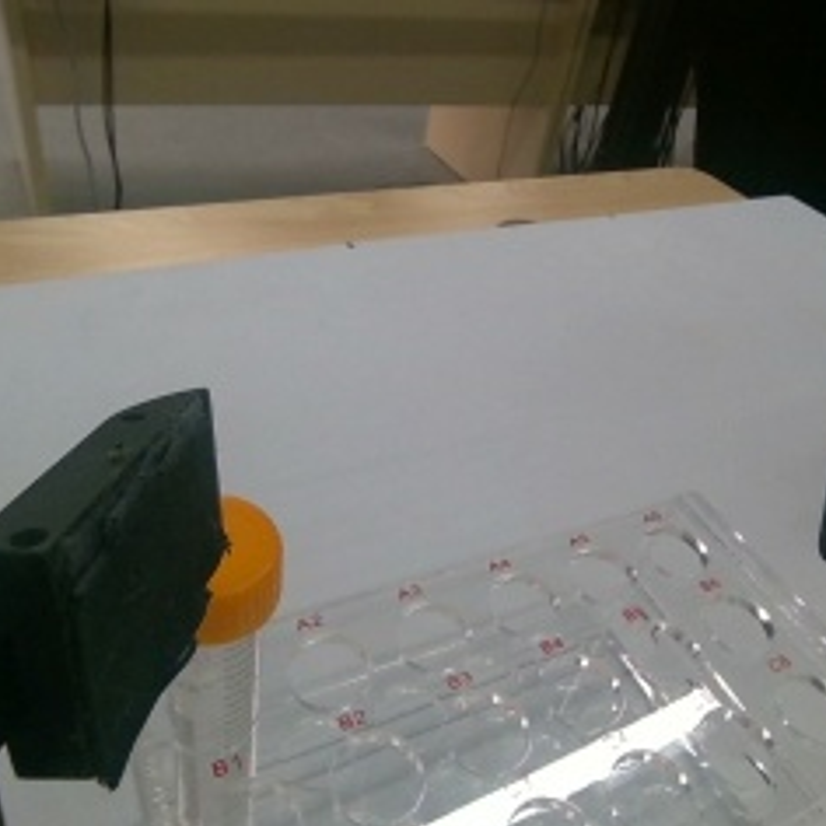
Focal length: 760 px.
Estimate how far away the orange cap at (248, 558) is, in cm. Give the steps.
Physical size: about 1.9 cm
Edge pixels: (234, 637), (257, 510)
Size in the image = sqrt((257 - 234)^2 + (637 - 510)^2) = 129 px
Distance = focal length * physical size / size in the image = 760 * 1.9 / 129 = 11.2 cm
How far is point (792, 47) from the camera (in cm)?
127.6
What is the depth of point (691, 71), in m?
1.484
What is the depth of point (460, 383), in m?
0.356
